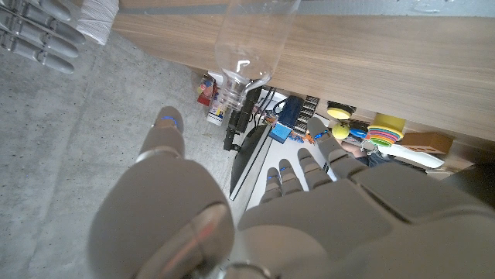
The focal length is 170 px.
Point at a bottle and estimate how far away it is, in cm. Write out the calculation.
Position in the image: (258, 19)
Endpoints: (218, 37), (279, 59)
Size in the image = √((279 − 218)² + (59 − 37)²) = 65 px
Actual size ≈ 5.9 cm
Depth = focal length × actual size / size in the image = 170 × 5.9 / 65 = 15.4 cm
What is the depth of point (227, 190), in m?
1.763
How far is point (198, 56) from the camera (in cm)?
51.8
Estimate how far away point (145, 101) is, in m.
0.831
